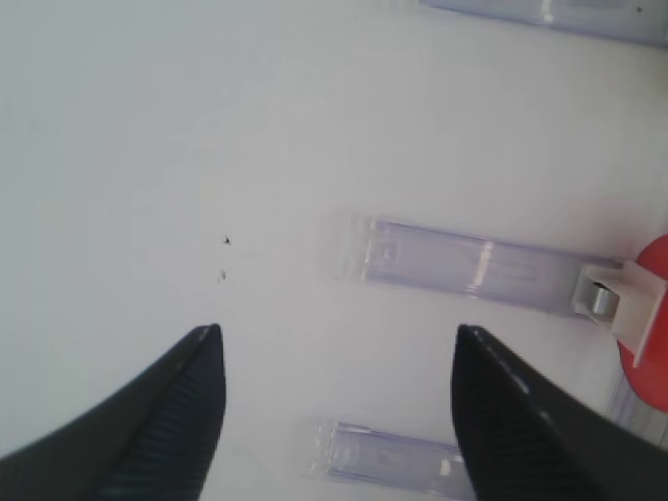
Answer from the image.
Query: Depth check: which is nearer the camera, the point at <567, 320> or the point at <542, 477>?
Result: The point at <542, 477>.
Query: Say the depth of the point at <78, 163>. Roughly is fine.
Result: 11in.
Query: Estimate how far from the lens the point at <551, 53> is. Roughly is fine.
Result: 10in.
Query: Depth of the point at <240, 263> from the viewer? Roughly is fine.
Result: 11in.
